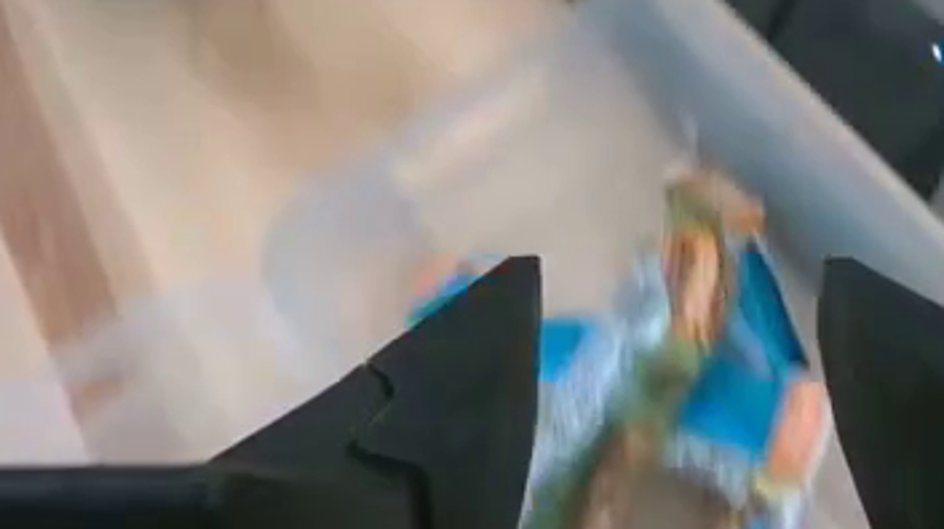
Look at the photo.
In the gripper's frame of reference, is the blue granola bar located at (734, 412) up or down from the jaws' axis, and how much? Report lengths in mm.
down by 90 millimeters
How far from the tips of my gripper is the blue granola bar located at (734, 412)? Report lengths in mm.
131 millimeters
